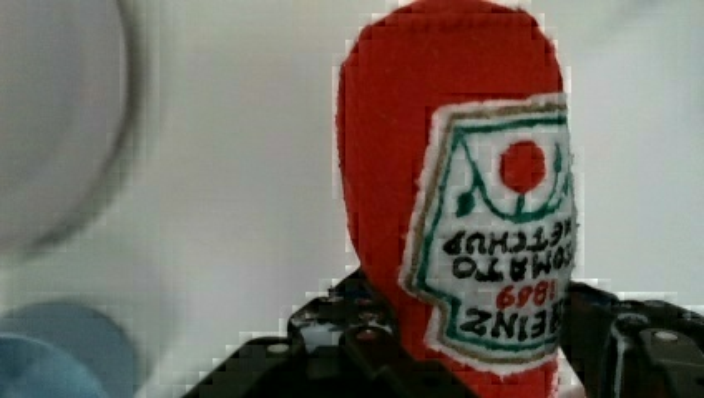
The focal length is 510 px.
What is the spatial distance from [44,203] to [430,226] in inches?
10.70

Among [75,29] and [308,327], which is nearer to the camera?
[308,327]

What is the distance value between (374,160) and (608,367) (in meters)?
0.075

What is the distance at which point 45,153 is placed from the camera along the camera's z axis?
0.309m

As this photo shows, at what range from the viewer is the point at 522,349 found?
0.135m

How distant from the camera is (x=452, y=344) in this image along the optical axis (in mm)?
131

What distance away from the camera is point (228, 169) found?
309mm

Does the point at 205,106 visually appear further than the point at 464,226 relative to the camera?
Yes

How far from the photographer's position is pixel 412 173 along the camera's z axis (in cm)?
12.4

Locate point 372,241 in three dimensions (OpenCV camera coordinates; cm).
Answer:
(0.3, 1.2, 13.1)

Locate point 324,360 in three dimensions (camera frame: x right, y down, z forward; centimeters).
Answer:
(-0.7, 3.5, 10.9)

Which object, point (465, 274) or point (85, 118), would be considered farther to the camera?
point (85, 118)

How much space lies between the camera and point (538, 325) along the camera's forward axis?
0.441 feet

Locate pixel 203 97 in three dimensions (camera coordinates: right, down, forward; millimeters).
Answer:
(-96, -59, 314)

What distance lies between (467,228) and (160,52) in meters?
0.262

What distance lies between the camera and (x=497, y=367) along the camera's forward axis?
134mm

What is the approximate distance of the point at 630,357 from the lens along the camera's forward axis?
116 millimetres

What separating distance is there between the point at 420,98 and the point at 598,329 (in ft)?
0.240

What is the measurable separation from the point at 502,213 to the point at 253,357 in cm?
6.7

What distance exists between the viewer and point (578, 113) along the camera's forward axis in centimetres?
31.0

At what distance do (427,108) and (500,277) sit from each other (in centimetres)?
4.6
